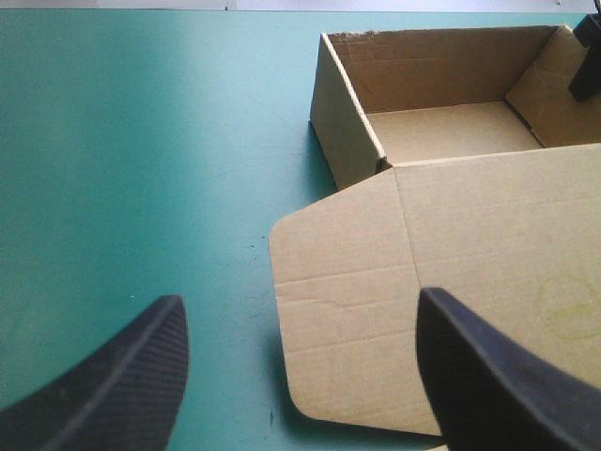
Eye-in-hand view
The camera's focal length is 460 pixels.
How far must the jaws travel forward to reach the level of the box near (485, 215), in m? Round it. Close to 0.16 meters.
Can you see if the box near (485, 215) is left of the fingertips? True or false? False.
